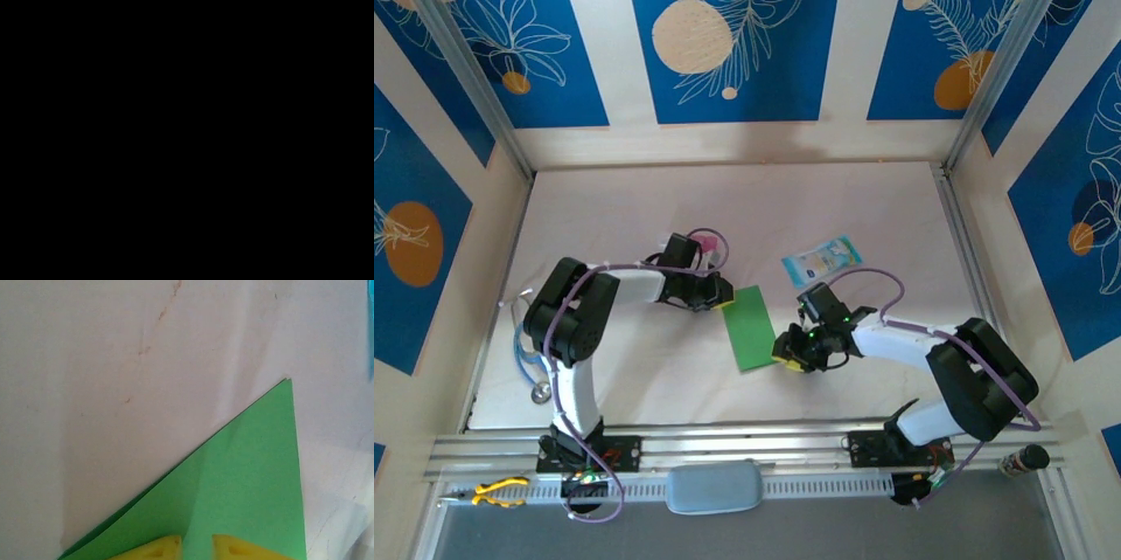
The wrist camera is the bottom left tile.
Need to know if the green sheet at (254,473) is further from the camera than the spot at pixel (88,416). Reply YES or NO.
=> YES
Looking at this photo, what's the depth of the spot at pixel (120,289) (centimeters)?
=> 6.7 cm
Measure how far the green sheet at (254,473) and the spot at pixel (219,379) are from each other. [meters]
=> 0.042 m
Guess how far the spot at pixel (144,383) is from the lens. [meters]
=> 0.076 m
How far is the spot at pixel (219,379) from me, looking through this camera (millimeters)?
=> 94 mm
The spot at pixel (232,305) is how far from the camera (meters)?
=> 0.092 m
